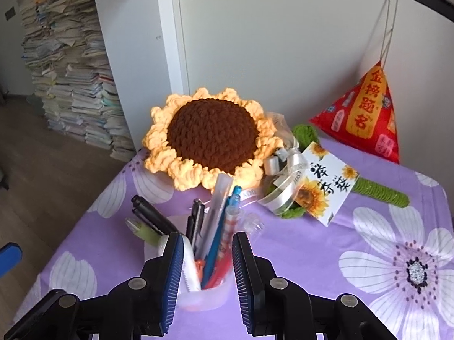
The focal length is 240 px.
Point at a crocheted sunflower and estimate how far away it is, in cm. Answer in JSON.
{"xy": [203, 135], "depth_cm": 30.1}
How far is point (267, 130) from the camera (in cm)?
33.3
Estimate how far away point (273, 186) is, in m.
0.294
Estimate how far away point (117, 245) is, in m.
0.279
